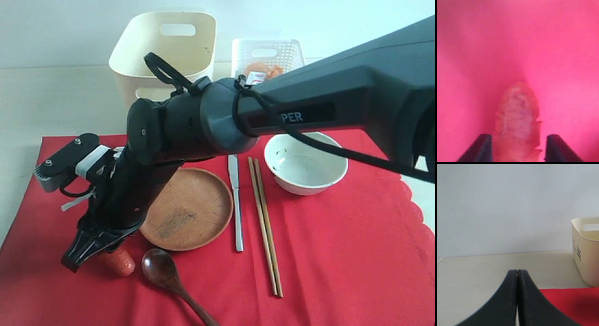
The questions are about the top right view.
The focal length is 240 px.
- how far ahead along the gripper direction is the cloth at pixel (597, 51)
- Around 47 millimeters.
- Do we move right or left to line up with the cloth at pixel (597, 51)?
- Right.
